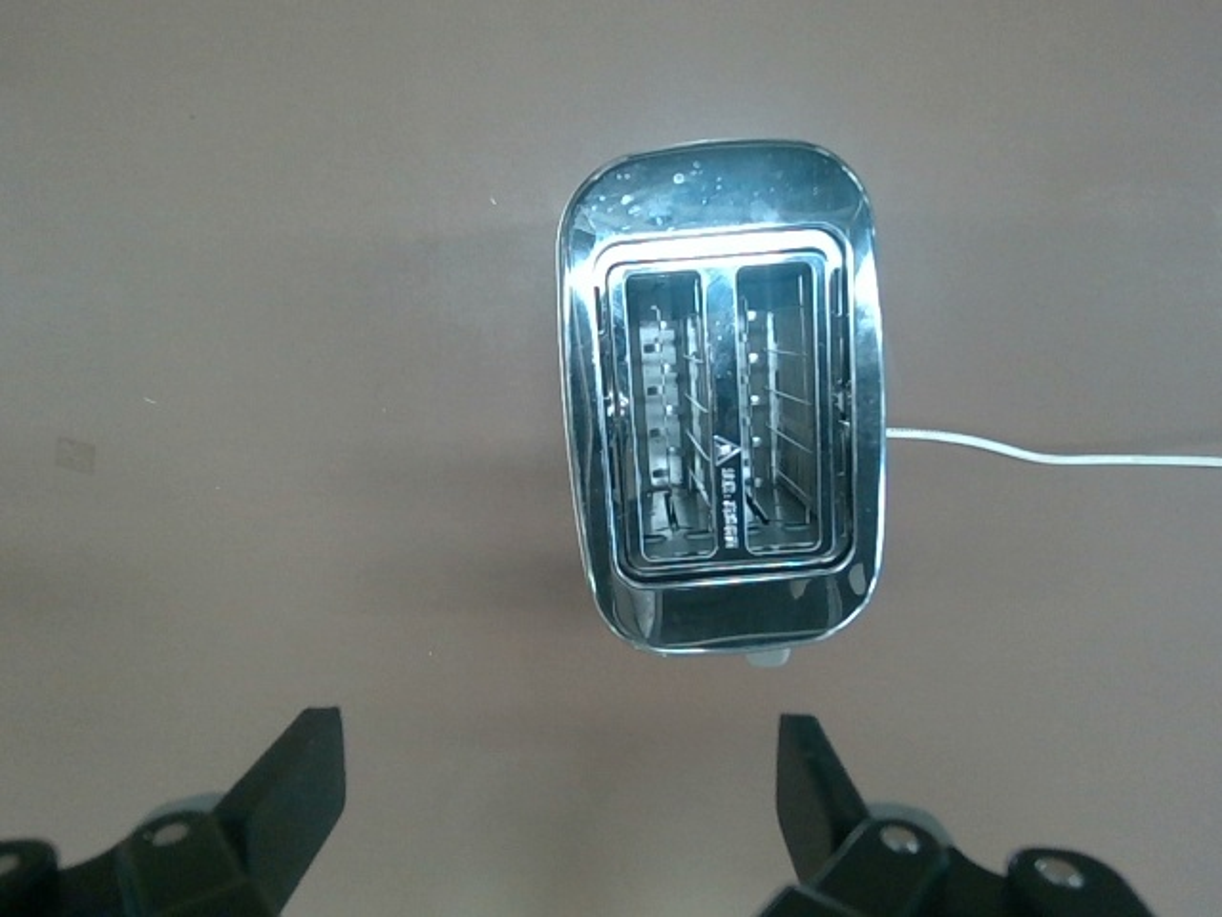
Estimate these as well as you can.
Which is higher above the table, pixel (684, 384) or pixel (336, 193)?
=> pixel (684, 384)
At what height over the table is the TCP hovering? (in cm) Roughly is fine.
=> approximately 39 cm
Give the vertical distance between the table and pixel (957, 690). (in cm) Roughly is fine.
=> approximately 0 cm
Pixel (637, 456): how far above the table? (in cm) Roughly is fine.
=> approximately 18 cm
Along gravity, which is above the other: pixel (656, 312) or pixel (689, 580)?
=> pixel (689, 580)
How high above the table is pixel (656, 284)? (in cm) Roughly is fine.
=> approximately 17 cm
